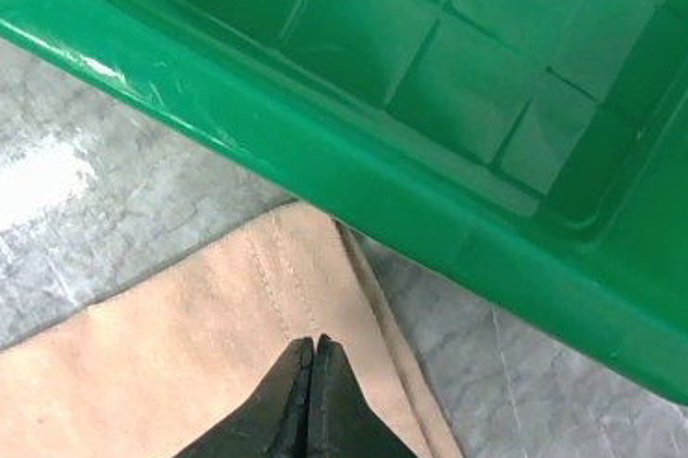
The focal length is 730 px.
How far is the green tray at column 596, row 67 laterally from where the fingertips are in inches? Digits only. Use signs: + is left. -2.5
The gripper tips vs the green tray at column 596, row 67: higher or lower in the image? lower
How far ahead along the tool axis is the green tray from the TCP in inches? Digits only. 2.4
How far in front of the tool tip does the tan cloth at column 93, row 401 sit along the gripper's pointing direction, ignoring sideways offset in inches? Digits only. 0.3
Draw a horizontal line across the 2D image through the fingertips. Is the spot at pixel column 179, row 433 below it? yes
